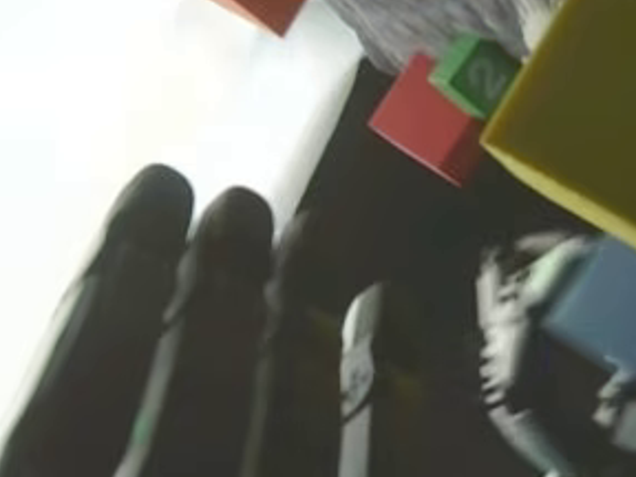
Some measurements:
Find the depth of the surface at 626,87. Round it. Don't use digits. -> fifteen centimetres
distance from camera to the surface at 506,5? Round it. Don't use digits. -> twenty-three centimetres
How much distance separates the camera from the surface at 480,25? Round it. Don't use digits. -> twenty-eight centimetres
Answer this for the image: the surface at 590,204 closer to the camera than the surface at 515,40? Return a boolean. -> true
Give me the depth of the surface at 584,36. Round it. Don't use digits. -> fifteen centimetres
Using depth, how far is the surface at 515,40 from the surface at 626,87? Round it. Don't use digits. -> thirteen centimetres
Compute the norm of the vector from the surface at 506,5 to the surface at 590,204. Round it. Don't use digits. -> eleven centimetres
